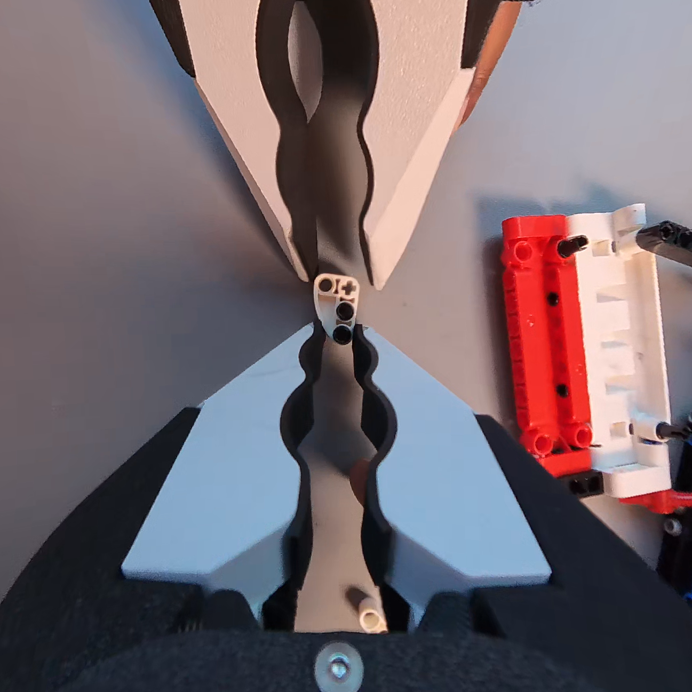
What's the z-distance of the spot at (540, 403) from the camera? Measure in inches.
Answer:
The camera is 5.8 in from the spot at (540, 403).
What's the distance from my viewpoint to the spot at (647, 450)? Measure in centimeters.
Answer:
About 14.7 cm from the camera.
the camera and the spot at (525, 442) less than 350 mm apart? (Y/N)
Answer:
Y.
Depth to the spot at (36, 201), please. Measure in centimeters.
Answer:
Looks like 15.4 cm.
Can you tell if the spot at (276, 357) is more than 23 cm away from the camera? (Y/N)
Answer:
N.
